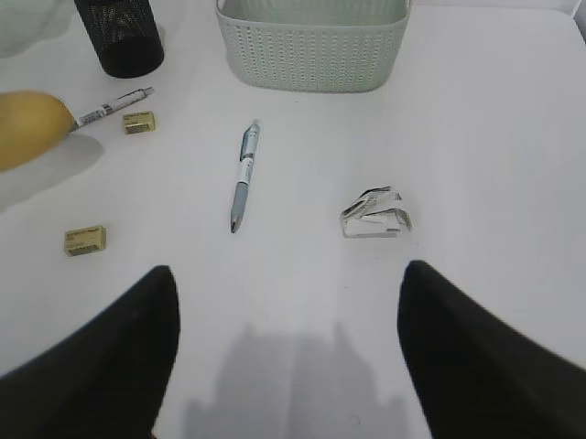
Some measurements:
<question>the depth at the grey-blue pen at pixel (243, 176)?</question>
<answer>Approximately 42.9 cm.</answer>
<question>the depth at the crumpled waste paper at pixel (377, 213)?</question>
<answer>Approximately 40.4 cm.</answer>
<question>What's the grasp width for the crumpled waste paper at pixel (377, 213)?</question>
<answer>Approximately 5.7 cm.</answer>
